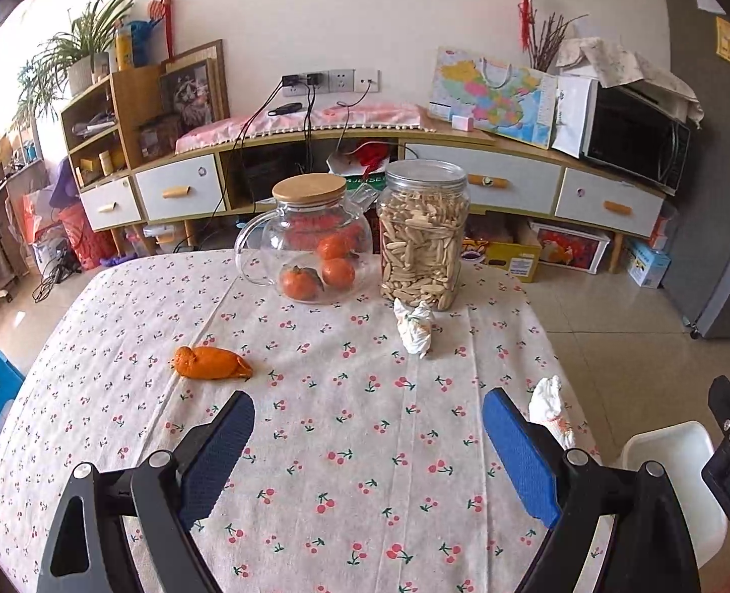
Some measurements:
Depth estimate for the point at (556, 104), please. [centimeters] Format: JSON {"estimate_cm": 72}
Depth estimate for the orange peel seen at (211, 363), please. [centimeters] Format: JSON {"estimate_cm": 27}
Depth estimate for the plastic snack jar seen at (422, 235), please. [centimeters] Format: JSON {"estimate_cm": 30}
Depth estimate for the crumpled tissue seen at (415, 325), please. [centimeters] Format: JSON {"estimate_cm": 30}
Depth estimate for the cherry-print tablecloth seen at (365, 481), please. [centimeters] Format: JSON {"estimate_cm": 20}
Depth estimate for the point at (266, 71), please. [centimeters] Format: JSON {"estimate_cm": 85}
